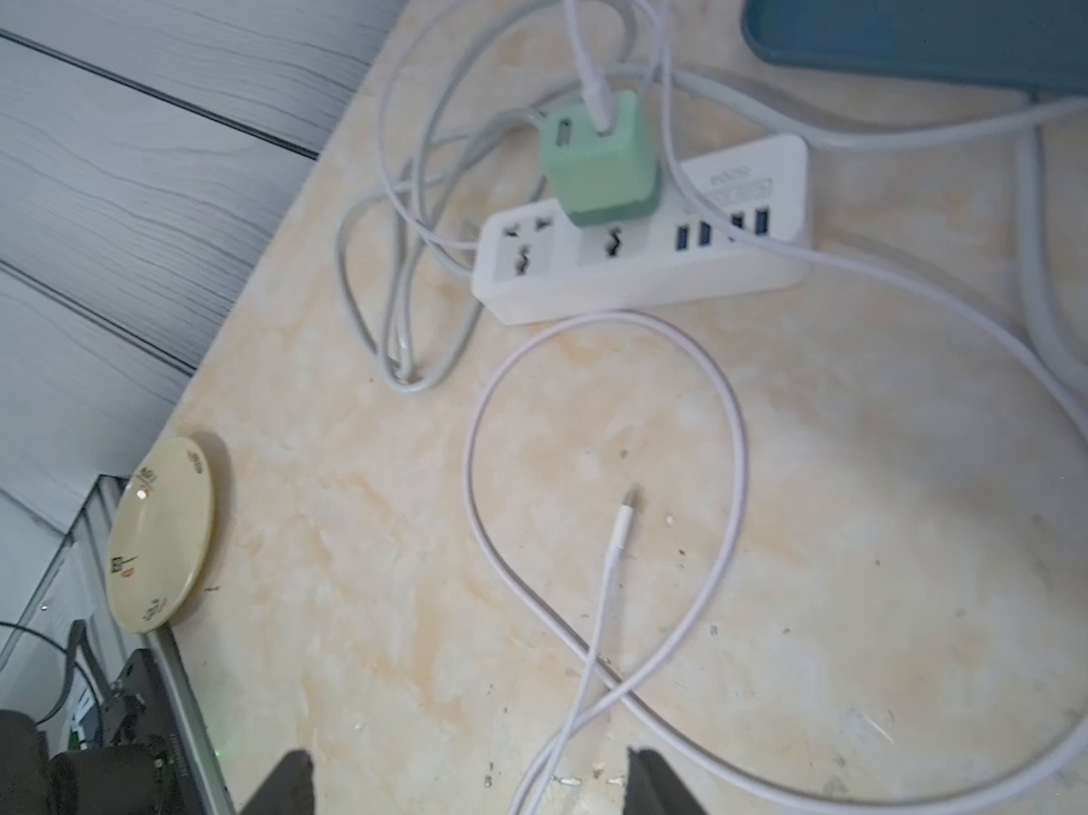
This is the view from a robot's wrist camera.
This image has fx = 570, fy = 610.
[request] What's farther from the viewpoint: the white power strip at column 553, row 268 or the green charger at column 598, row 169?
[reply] white power strip
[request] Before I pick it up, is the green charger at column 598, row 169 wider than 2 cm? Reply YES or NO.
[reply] YES
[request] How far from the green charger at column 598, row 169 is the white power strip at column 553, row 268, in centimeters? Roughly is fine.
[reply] 6
